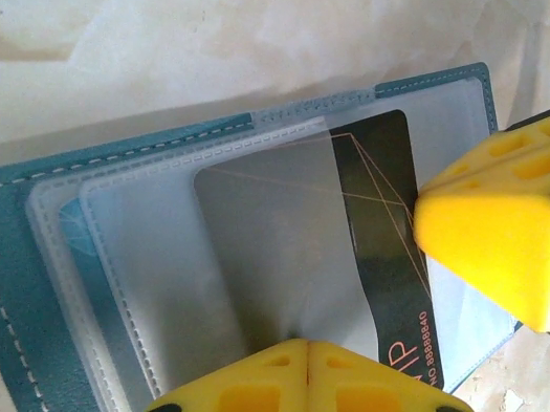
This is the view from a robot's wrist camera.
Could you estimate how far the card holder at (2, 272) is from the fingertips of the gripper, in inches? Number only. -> 2.4
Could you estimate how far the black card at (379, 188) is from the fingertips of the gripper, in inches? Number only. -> 1.9
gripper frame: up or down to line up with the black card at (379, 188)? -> up
